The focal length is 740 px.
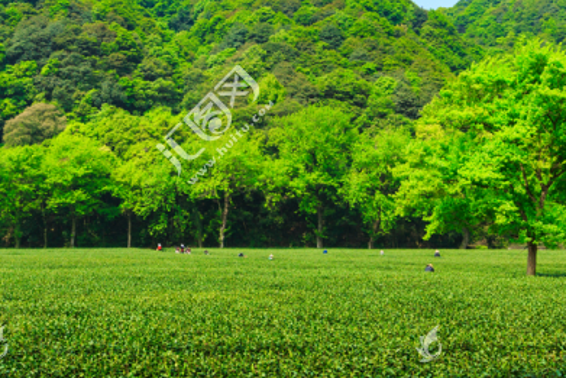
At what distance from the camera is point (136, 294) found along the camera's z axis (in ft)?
89.6

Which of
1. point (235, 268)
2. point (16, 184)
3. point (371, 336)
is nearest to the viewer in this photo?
point (371, 336)

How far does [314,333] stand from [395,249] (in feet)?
188

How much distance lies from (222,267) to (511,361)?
2903 centimetres

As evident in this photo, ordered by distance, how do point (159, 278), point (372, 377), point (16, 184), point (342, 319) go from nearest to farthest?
point (372, 377) → point (342, 319) → point (159, 278) → point (16, 184)

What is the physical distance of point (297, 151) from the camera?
7767 cm

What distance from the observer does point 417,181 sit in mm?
45646

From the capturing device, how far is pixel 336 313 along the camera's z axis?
2278 centimetres

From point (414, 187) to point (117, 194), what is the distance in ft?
115

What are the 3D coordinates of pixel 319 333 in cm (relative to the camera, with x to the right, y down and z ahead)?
(82, 345, 1834)

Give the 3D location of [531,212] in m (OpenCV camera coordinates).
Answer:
(12.28, 1.07, 38.44)

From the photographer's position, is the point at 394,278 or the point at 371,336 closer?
the point at 371,336

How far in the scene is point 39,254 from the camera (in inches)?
2187

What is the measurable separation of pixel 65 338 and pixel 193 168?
56.3 m

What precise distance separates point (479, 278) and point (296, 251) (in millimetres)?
34177

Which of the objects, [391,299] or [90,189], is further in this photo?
[90,189]

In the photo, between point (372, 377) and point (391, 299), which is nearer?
point (372, 377)

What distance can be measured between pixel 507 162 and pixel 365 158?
3936 cm

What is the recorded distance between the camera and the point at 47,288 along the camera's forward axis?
29000 mm

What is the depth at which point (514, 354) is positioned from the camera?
1618 centimetres

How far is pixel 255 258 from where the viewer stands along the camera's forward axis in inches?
2134

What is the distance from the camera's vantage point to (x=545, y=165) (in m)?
39.6

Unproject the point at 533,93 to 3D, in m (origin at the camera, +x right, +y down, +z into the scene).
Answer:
(11.99, -4.67, 36.74)
